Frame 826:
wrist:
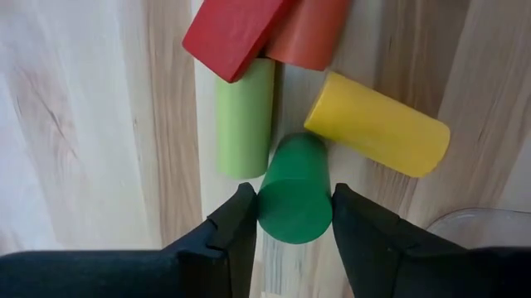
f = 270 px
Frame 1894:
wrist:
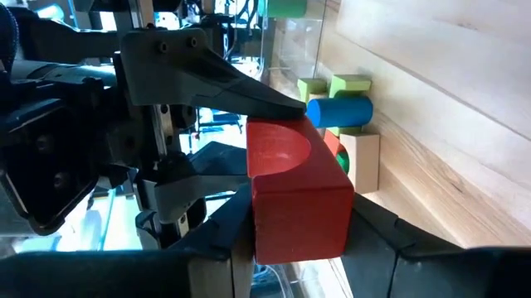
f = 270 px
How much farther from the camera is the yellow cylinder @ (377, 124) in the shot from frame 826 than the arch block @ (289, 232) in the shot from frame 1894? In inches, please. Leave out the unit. 1.4
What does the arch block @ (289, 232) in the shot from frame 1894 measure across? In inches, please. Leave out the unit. 1.1
